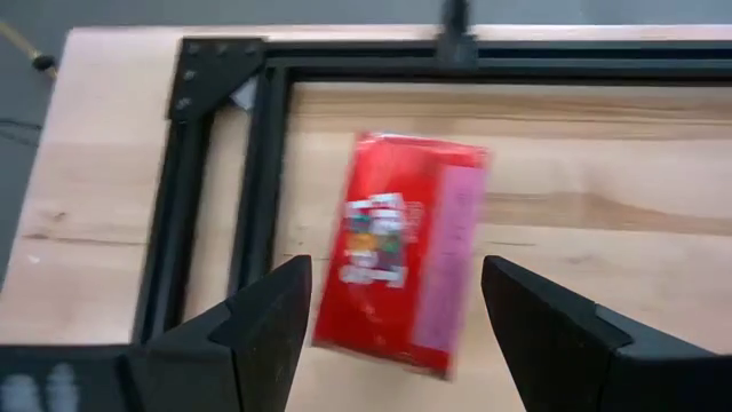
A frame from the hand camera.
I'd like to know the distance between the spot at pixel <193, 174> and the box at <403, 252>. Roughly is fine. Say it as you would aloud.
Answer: nineteen centimetres
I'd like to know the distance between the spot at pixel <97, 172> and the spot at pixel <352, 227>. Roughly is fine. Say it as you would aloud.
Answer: twenty-three centimetres
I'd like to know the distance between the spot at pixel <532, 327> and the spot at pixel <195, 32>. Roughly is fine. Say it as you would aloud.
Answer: thirty-two centimetres
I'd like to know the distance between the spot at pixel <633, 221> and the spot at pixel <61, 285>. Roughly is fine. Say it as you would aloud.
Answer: thirty-seven centimetres
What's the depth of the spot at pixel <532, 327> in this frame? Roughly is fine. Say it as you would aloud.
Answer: eight centimetres
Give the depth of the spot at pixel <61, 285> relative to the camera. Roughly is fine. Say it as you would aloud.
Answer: twenty-five centimetres
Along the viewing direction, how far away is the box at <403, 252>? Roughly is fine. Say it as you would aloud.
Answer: thirteen centimetres
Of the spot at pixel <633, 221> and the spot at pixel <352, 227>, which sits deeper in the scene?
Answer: the spot at pixel <633, 221>
